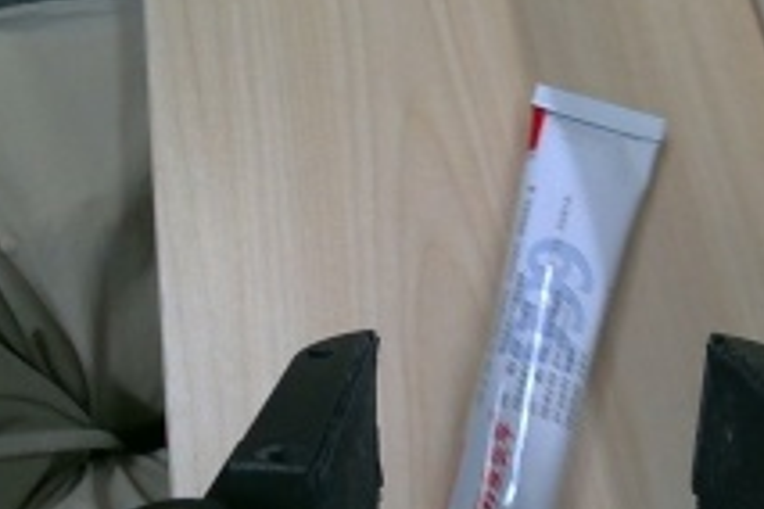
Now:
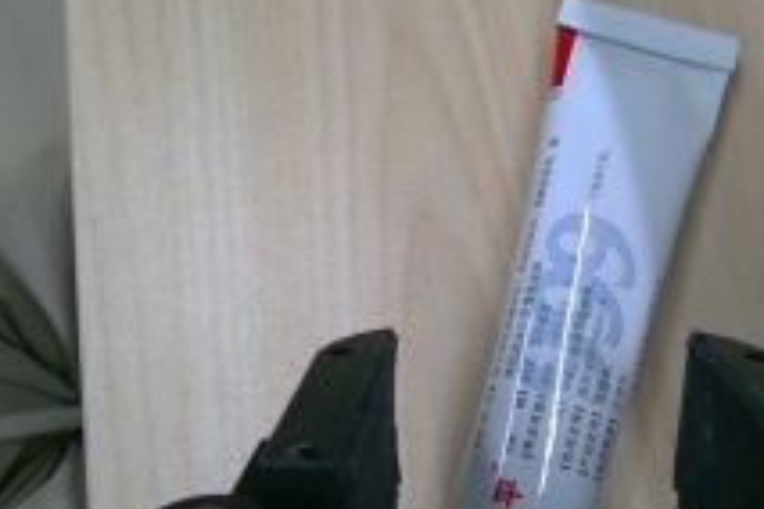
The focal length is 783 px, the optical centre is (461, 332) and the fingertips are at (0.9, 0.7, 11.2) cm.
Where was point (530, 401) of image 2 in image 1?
[517, 369]
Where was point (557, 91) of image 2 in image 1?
[532, 153]
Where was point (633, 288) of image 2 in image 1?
[591, 292]
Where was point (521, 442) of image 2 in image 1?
[512, 398]
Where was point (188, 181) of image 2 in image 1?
[248, 217]
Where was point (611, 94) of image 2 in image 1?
[572, 156]
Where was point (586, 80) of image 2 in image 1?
[553, 145]
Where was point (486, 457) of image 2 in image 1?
[486, 408]
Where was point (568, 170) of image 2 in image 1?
[542, 208]
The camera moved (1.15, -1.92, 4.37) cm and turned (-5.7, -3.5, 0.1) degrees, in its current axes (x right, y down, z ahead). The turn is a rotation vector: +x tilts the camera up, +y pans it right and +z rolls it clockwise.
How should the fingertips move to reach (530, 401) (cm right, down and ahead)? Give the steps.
Same point in image 1: (517, 369)
Lens distortion: small
Without the rotation = (517, 369) rotated by (5.7, 3.5, -0.1) degrees = (565, 291)
Parallax in y = 291 − 401 = -110 px
Pixels from centre = 291 − 332 = -41 px
Depth = (focal length × move down − pixels from centre × move ahead) / parallax = (783 × (-1.92) − (-41) × 4.37) / (-110) = (-1503.36 − (-179.17)) / (-110) = -1324.19 / (-110) = 12.0 cm
Right of the camera = (x − centre x) × depth / focal length = (530 − 461) × 12.0 / 783 = 1.1 cm
Down from the camera = (y − centre y) × depth / focal length = (401 − 332) × 12.0 / 783 = 1.1 cm
From the fingertips = (right, down, depth) − fingertips = (1.1, 1.1, 12.0) − (0.9, 0.7, 11.2) = (0.2, 0.4, 0.8) cm
Between the fingers? maybe
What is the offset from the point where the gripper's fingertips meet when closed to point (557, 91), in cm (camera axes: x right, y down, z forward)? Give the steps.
Same point in image 1: (532, 153)
Lens distortion: small
Without the rotation = (532, 153) rotated by (5.7, 3.5, -0.1) degrees = (583, 67)
Parallax in x = 583 − 557 = 26 px
Pixels from centre = 583 − 461 = 122 px
Depth = (focal length × move right − pixels from centre × move ahead) / parallax = (783 × 1.15 − 122 × 4.37) / 26 = (900.45 − 533.14) / 26 = 367.31 / 26 = 14.1 cm
Right of the camera = (x − centre x) × depth / focal length = (557 − 461) × 14.1 / 783 = 1.7 cm
Down from the camera = (y − centre y) × depth / focal length = (91 − 332) × 14.1 / 783 = -4.3 cm
From the fingertips = (right, down, depth) − fingertips = (1.7, -4.3, 14.1) − (0.9, 0.7, 11.2) = (0.8, -5.0, 2.9) cm
Between the fingers? no
